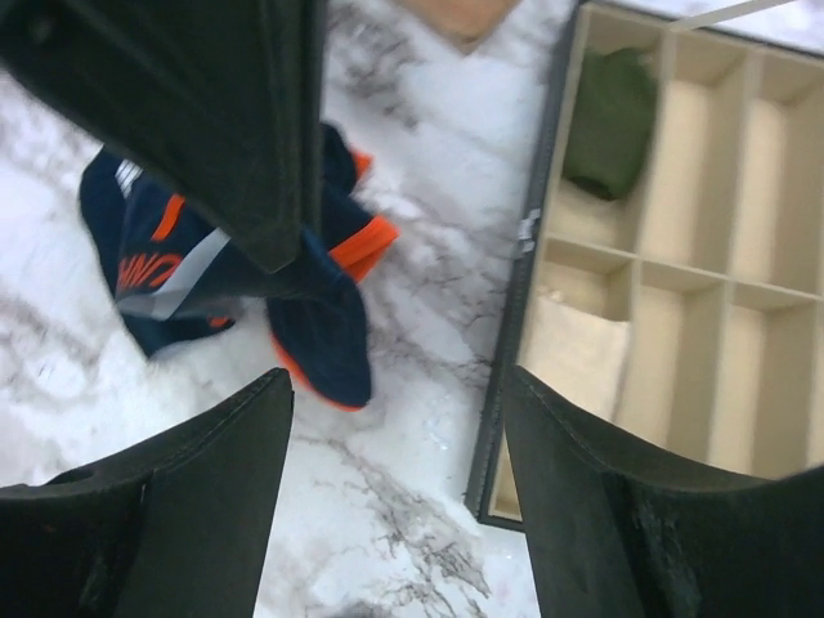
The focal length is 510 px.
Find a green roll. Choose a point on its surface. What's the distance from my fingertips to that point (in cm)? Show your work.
Where the fingertips would meet: at (394, 378), depth ~ 14.9 cm
Green roll: at (613, 116), depth ~ 31.6 cm
Ahead = object depth - fingertip depth = 31.6 - 14.9 = 16.7 cm
Right of the fingertips ~ 13.1 cm
Down from the fingertips ~ -14.3 cm
Straight-line distance = sqrt(ahead**2 + right**2 + down**2) = sqrt(16.7**2 + 13.1**2 + (-14.3)**2) = 25.6 cm
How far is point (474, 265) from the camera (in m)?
0.344
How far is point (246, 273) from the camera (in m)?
0.158
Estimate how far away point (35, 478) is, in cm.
30.7
